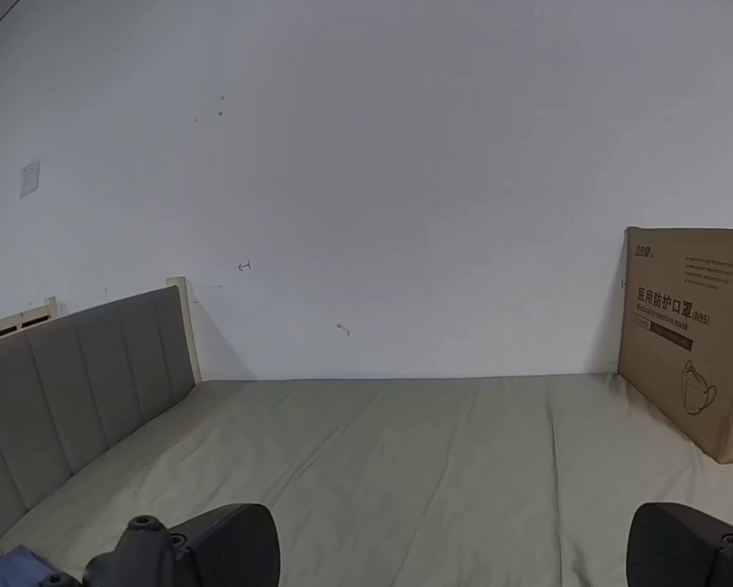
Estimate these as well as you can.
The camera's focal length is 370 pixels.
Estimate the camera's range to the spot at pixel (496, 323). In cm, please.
Close to 109.5 centimetres.
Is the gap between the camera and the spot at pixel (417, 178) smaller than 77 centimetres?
no
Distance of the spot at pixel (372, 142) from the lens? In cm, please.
Roughly 109.7 centimetres.
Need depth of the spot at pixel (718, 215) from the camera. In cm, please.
About 86.4 centimetres.
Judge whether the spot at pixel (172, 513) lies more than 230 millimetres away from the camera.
yes
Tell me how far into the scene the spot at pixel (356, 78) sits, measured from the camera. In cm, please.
It's about 107.7 centimetres away.
